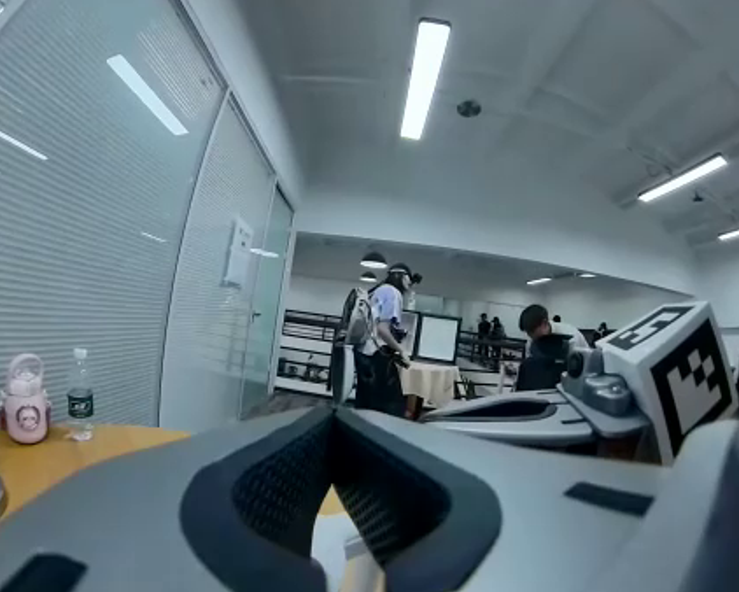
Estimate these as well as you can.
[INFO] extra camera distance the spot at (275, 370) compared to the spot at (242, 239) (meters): 1.30
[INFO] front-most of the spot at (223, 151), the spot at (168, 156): spot at (168, 156)
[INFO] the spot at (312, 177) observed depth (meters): 3.34
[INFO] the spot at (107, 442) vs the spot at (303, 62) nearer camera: spot at (107, 442)
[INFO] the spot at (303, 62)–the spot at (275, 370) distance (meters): 3.51
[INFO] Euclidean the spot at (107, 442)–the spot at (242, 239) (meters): 1.59
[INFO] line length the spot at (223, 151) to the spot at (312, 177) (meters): 2.18
